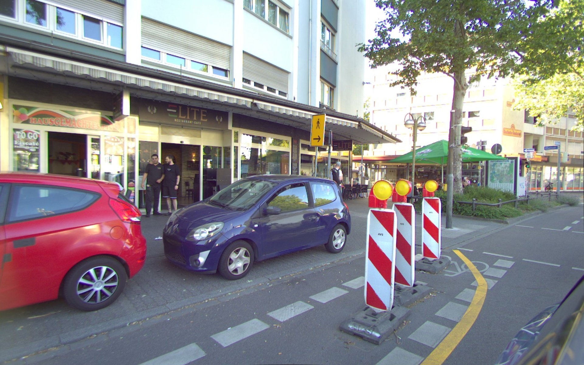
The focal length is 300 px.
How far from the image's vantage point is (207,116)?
10288 mm

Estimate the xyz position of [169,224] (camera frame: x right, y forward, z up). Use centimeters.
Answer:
(-183, 468, -67)

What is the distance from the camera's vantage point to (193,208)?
487cm

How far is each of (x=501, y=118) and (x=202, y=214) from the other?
33.2 m

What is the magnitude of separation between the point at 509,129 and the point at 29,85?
35.7 m

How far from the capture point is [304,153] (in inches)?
623

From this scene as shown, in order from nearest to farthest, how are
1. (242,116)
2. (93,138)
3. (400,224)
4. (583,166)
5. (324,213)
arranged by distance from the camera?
(324,213), (93,138), (400,224), (242,116), (583,166)

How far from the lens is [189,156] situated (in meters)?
16.4

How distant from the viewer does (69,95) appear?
7745 mm

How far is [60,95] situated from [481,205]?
1330 cm

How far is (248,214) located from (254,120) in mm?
7771

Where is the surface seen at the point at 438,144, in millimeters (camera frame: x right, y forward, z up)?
(7594, 15235, 1669)

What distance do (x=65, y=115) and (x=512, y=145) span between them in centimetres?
3548

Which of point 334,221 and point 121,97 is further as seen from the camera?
point 121,97

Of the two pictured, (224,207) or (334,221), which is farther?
(334,221)

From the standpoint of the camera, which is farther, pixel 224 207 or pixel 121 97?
pixel 121 97

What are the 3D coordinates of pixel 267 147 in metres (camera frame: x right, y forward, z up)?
(-0.84, 12.41, 1.25)

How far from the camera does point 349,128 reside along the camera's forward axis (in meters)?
15.4

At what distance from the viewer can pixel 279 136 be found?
13.0 m

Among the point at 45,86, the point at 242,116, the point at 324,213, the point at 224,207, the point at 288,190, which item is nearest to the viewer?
the point at 224,207

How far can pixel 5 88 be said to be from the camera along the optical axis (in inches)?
273

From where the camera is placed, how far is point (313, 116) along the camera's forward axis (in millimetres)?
8735

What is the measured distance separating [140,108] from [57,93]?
194cm
